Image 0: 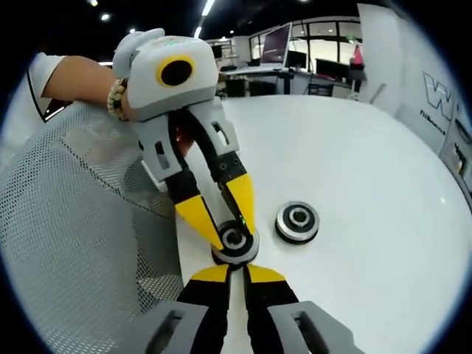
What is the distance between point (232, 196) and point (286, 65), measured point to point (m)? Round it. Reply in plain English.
Best guess: 0.66 metres.
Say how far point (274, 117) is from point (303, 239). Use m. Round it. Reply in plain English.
Around 0.32 metres.
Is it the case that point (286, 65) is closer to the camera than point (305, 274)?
No
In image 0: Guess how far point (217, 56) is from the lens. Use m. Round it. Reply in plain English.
I'd estimate 2.39 metres.
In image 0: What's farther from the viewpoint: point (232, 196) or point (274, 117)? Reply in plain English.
I'd go with point (274, 117).
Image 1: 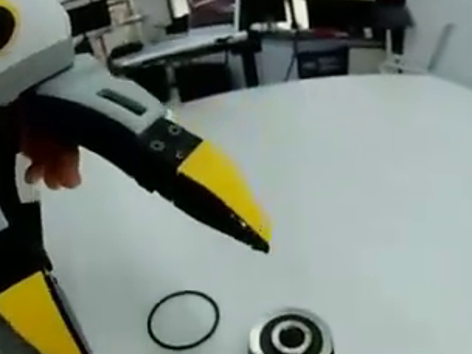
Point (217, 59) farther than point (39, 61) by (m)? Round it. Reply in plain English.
2.38 metres, approximately.
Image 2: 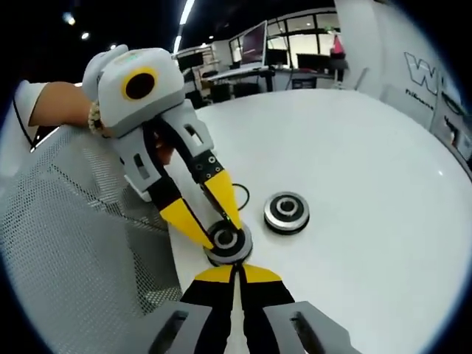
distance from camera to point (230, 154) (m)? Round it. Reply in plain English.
About 0.25 metres from the camera.
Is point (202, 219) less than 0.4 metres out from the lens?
Yes
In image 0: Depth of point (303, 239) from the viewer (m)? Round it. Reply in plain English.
0.12 metres or so.
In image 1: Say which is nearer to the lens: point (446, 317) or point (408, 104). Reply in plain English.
Should be point (446, 317).
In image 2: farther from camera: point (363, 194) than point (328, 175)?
No
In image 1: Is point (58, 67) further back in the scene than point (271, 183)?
No
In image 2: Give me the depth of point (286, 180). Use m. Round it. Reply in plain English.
I'd say 0.19 metres.
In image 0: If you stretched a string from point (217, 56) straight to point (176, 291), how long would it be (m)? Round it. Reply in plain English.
Just about 3.64 metres.
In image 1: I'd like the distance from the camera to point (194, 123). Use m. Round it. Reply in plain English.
Maybe 0.50 metres.
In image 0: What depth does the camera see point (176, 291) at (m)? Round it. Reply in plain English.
Looks like 0.11 metres.
